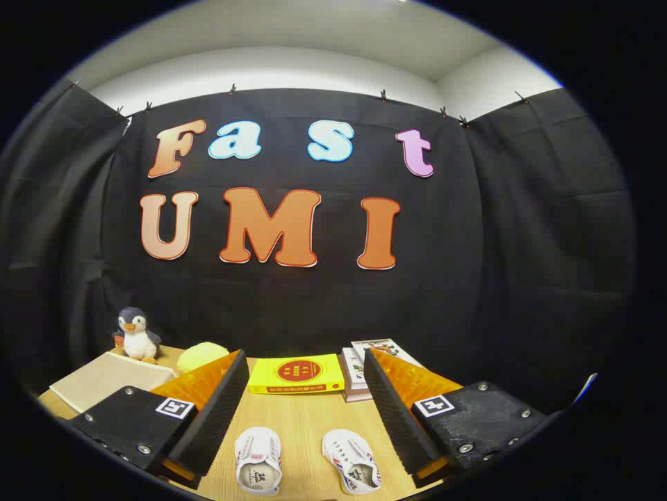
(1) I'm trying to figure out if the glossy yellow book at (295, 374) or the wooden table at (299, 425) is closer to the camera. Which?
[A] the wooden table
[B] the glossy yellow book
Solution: [A]
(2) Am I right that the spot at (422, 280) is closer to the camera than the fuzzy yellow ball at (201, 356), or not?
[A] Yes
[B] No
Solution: [B]
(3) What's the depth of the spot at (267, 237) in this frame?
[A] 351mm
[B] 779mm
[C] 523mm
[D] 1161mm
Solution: [B]
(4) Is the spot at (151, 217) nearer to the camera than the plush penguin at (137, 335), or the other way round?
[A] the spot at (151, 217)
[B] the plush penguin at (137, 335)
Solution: [B]
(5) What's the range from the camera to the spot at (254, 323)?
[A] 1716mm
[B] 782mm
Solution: [B]
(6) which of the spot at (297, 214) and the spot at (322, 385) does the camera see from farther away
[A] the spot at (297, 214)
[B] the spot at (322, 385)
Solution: [A]
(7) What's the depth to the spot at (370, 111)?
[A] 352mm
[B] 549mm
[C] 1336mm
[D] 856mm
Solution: [D]
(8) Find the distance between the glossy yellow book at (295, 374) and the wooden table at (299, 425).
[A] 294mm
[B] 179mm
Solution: [B]
